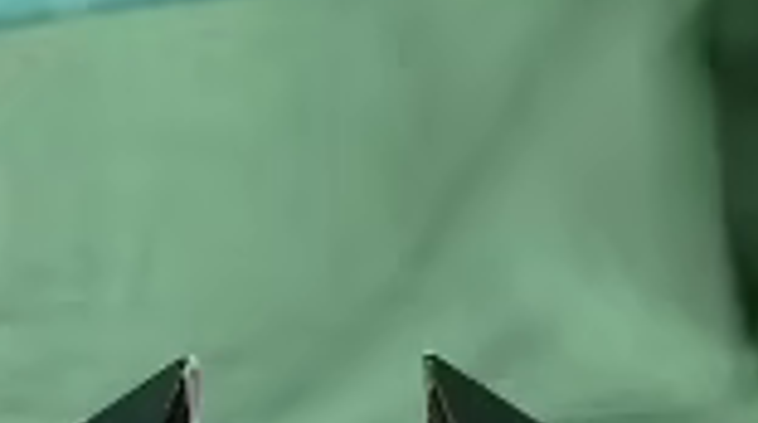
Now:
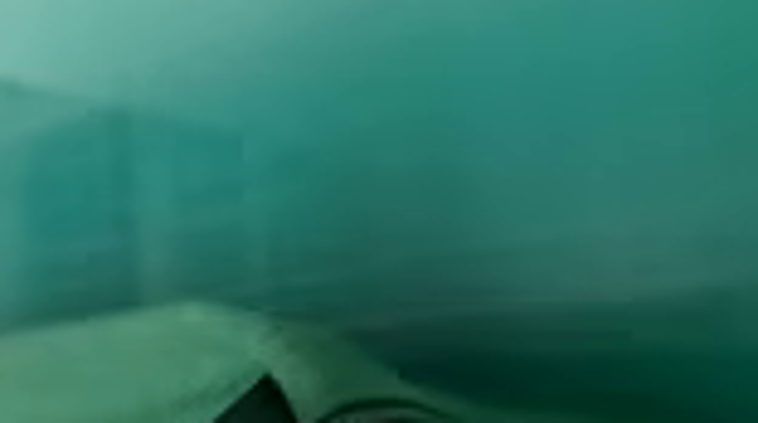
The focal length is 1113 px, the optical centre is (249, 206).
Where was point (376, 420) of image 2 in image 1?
on the gripper
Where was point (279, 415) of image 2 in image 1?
on the gripper
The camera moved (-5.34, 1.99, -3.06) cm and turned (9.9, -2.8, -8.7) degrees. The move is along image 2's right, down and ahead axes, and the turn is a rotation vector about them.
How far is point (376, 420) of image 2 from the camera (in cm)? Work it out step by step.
Same point in image 1: it moves with the camera, so can't triangulate
Depth by eye ≈ 13.8 cm
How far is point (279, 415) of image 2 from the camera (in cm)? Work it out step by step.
Same point in image 1: it moves with the camera, so can't triangulate
Depth by eye ≈ 14.1 cm
